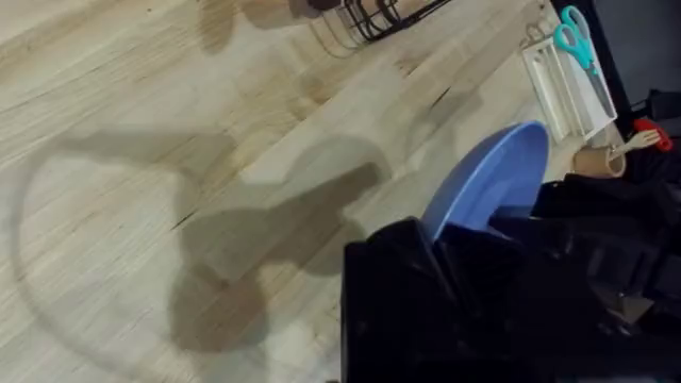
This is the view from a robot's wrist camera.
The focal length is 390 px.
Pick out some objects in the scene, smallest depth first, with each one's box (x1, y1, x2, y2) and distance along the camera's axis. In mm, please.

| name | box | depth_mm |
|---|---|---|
| black wire rack | [340, 0, 451, 43] | 550 |
| teal scissors | [554, 5, 615, 117] | 648 |
| white tray | [522, 37, 617, 143] | 684 |
| brown cup | [574, 147, 627, 178] | 725 |

